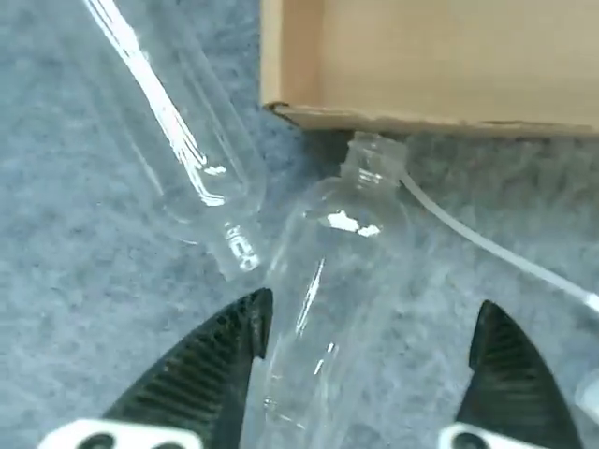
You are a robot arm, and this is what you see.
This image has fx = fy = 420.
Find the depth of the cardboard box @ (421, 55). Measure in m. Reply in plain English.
The estimated depth of the cardboard box @ (421, 55) from the camera is 0.140 meters.

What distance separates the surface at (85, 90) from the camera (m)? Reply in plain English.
Along the camera's viewing axis, the surface at (85, 90) is 0.173 meters out.

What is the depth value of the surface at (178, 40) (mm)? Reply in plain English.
The range from the camera to the surface at (178, 40) is 161 millimeters.

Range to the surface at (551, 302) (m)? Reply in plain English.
The camera is separated from the surface at (551, 302) by 0.137 meters.

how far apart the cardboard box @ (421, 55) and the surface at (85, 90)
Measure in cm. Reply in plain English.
The 3D distance between the cardboard box @ (421, 55) and the surface at (85, 90) comes to 13.3 centimeters.

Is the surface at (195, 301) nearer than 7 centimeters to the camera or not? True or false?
false

